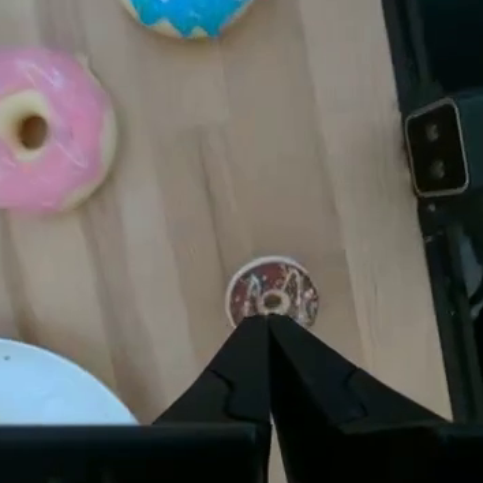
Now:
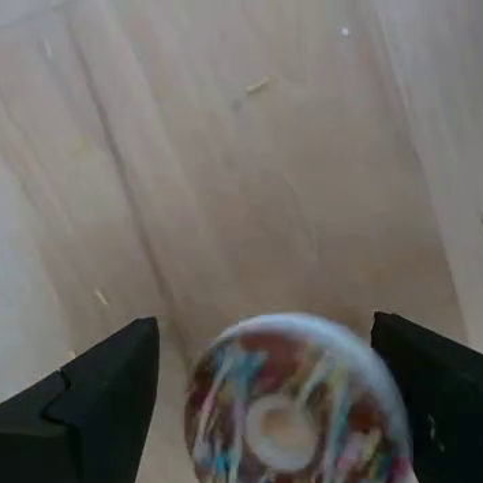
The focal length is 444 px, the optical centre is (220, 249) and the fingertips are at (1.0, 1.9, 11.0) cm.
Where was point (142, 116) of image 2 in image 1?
[224, 184]
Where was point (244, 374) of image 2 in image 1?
[259, 283]
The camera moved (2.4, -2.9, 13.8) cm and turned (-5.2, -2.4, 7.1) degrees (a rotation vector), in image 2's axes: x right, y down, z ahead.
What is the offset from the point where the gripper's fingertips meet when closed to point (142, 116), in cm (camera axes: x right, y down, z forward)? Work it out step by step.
Same point in image 1: (224, 184)
Lens distortion: small
Without the rotation = (224, 184) rotated by (5.2, 2.4, -7.1) degrees = (232, 141)
Shift in x = 232 − 142 = 90 px
Pixels from centre = 232 − 220 = 12 px
Depth = (focal length × move right − pixels from centre × move ahead) ÷ shift = (444 × 2.4 − 12 × 13.8) ÷ 90 = (1065.6 − 165.6) ÷ 90 = 900 ÷ 90 = 10.0 cm
Right of the camera = (x − centre x) × depth ÷ focal length = (142 − 220) × 10.0 ÷ 444 = -1.8 cm
Down from the camera = (y − centre y) × depth ÷ focal length = (116 − 249) × 10.0 ÷ 444 = -3.0 cm
From the fingertips = (right, down, depth) − fingertips = (-1.8, -3.0, 10.0) − (1.0, 1.9, 11.0) = (-2.8, -4.9, -1.0) cm
Would the fingertips close on that exact spot? no
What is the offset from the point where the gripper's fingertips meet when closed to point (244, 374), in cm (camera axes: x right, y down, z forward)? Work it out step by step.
Same point in image 1: (259, 283)
Lens distortion: small
Without the rotation = (259, 283) rotated by (5.2, 2.4, -7.1) degrees = (279, 237)
Shift in y = 237 − 374 = -137 px
Pixels from centre = 237 − 249 = -12 px
Depth = (focal length × move down − pixels from centre × move ahead) ÷ shift = (444 × (-2.9) − (-12) × 13.8) ÷ (-137) = (-1287.6 − (-165.6)) ÷ (-137) = -1122 ÷ (-137) = 8.2 cm
Right of the camera = (x − centre x) × depth ÷ focal length = (244 − 220) × 8.2 ÷ 444 = 0.4 cm
Down from the camera = (y − centre y) × depth ÷ focal length = (374 − 249) × 8.2 ÷ 444 = 2.3 cm
From the fingertips = (right, down, depth) − fingertips = (0.4, 2.3, 8.2) − (1.0, 1.9, 11.0) = (-0.6, 0.4, -2.8) cm
Would the fingertips close on that exact spot? maybe
